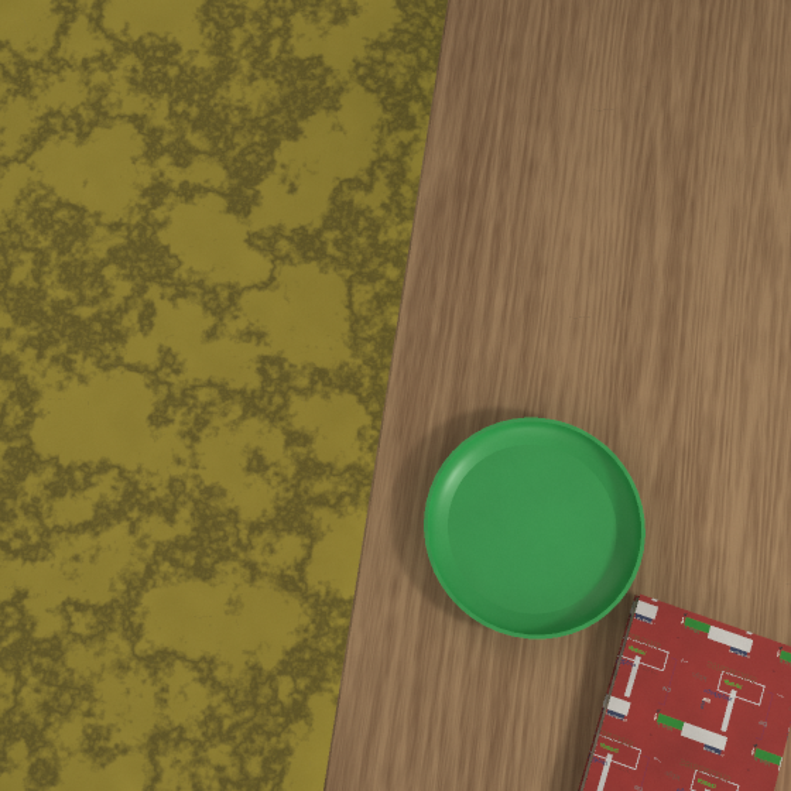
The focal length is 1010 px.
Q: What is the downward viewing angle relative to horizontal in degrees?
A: 77
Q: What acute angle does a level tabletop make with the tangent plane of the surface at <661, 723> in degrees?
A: 0
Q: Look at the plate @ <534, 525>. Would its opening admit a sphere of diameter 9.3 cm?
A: Yes
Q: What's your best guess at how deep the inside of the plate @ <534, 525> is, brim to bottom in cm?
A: 1.6
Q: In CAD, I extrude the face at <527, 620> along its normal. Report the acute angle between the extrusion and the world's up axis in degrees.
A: 26
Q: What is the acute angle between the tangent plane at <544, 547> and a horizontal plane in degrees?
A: 0
